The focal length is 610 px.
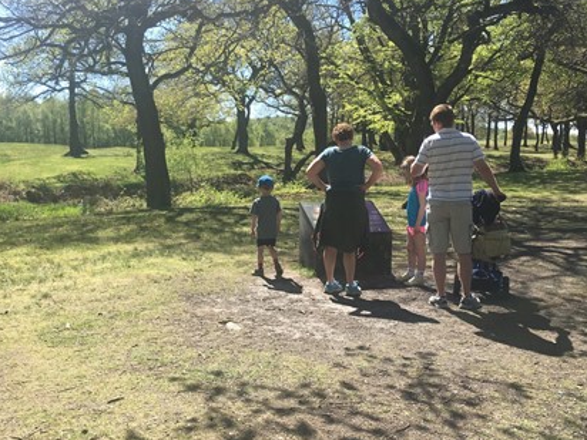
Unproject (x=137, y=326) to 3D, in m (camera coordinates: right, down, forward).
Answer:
(-1.51, 1.03, 5.78)

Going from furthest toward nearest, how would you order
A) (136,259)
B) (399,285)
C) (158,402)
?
(136,259), (399,285), (158,402)

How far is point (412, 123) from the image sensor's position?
17834 mm

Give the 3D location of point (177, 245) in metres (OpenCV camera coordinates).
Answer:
(-2.06, 0.46, 10.74)

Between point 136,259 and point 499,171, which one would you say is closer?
point 136,259

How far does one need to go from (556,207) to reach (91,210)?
48.1ft

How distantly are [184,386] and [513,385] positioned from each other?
2369 millimetres

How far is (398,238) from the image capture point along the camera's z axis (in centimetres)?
1127

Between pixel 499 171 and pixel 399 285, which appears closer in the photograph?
pixel 399 285

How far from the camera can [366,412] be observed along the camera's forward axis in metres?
3.93

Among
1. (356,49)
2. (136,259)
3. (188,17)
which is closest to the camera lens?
(136,259)

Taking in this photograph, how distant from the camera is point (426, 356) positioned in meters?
5.00

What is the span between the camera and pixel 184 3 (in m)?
14.4

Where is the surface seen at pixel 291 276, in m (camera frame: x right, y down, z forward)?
(-0.03, 0.76, 8.07)

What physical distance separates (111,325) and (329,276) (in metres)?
2.53

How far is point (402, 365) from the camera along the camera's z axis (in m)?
4.80

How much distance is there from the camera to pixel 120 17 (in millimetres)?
14038

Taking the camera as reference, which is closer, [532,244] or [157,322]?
[157,322]

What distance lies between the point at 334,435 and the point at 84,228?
36.9 feet

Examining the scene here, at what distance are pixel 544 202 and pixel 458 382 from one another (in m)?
14.0

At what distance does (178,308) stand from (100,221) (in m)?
9.37

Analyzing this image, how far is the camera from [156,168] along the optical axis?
18.5 m

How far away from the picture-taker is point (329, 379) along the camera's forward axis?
14.7 feet
